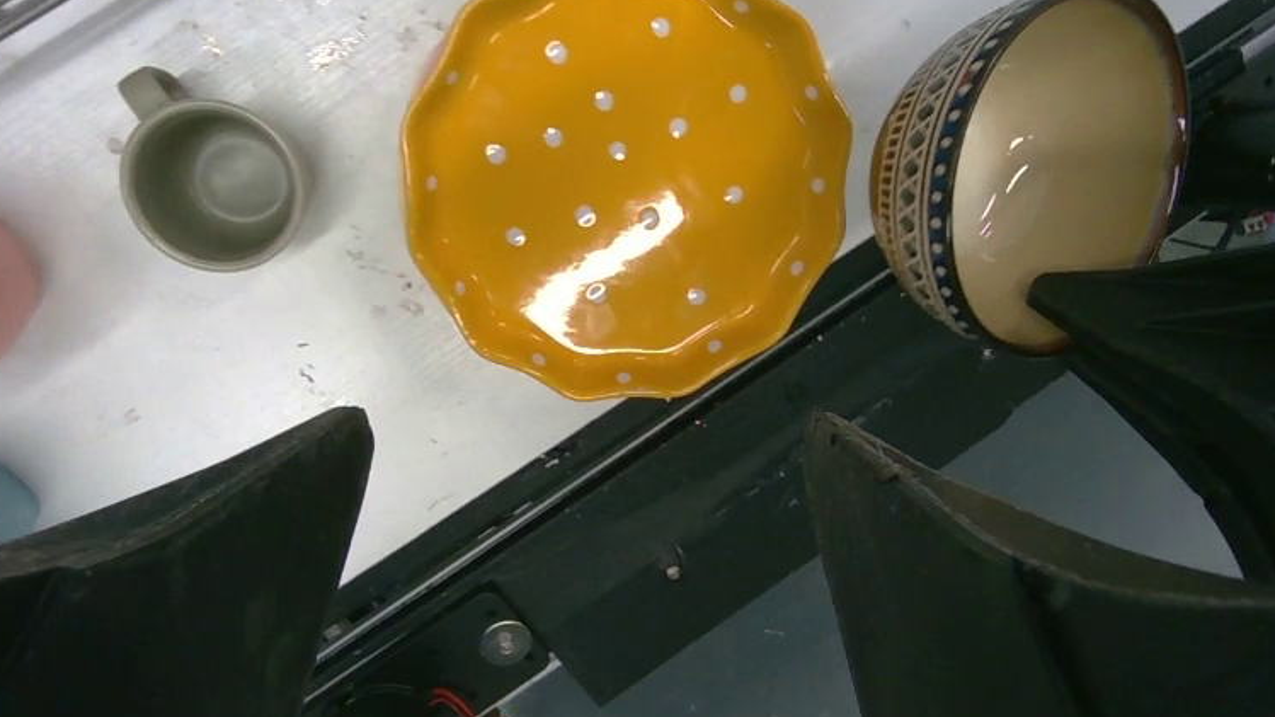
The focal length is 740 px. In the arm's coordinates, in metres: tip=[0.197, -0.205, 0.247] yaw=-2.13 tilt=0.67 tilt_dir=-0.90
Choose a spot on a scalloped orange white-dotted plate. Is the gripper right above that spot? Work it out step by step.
Scalloped orange white-dotted plate: at (627, 123)
Going straight down, the gripper lands at: (492, 269)
Error right in the picture ≈ 0.060 m
Error up in the picture ≈ 0.063 m
Picture right, in the arm's axes = (cos(yaw), sin(yaw)) = (cos(-2.13), sin(-2.13)) = (-0.531, -0.848)
Picture up, in the arm's axes = (-sin(yaw), cos(yaw)) = (0.848, -0.531)
Move = error right × picture right + error up × picture up = 0.060 × (-0.531, -0.848) + 0.063 × (0.848, -0.531) = (0.022, -0.084) m
Goal = tip + move = (0.197, -0.205) + (0.022, -0.084) = (0.219, -0.289) m
Distance to move = √(0.022² + (-0.084)²) = 0.087 m
Lined up (within 0.02 m)? 0.087 ≥ 0.02, so no
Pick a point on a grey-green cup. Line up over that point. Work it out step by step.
Grey-green cup: at (215, 174)
Going straight down, the gripper lands at: (492, 269)
Error right in the picture ≈ -0.118 m
Error up in the picture ≈ 0.041 m
Picture right, in the arm's axes = (cos(yaw), sin(yaw)) = (cos(-2.13), sin(-2.13)) = (-0.531, -0.848)
Picture up, in the arm's axes = (-sin(yaw), cos(yaw)) = (0.848, -0.531)
Move = error right × picture right + error up × picture up = -0.118 × (-0.531, -0.848) + 0.041 × (0.848, -0.531) = (0.097, 0.078) m
Goal = tip + move = (0.197, -0.205) + (0.097, 0.078) = (0.294, -0.127) m
Distance to move = √(0.097² + 0.078²) = 0.124 m
Lined up before moving (within 0.02 m)? 0.124 ≥ 0.02, so no
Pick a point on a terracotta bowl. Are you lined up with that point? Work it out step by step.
Terracotta bowl: at (1027, 160)
Going straight down, the gripper lands at: (492, 269)
Error right in the picture ≈ 0.180 m
Error up in the picture ≈ 0.050 m
Picture right, in the arm's axes = (cos(yaw), sin(yaw)) = (cos(-2.13), sin(-2.13)) = (-0.531, -0.848)
Picture up, in the arm's axes = (-sin(yaw), cos(yaw)) = (0.848, -0.531)
Move = error right × picture right + error up × picture up = 0.180 × (-0.531, -0.848) + 0.050 × (0.848, -0.531) = (-0.053, -0.179) m
Goal = tip + move = (0.197, -0.205) + (-0.053, -0.179) = (0.144, -0.384) m
Distance to move = √((-0.053)² + (-0.179)²) = 0.187 m
Lined up (within 0.02 m)? 0.187 ≥ 0.02, so no
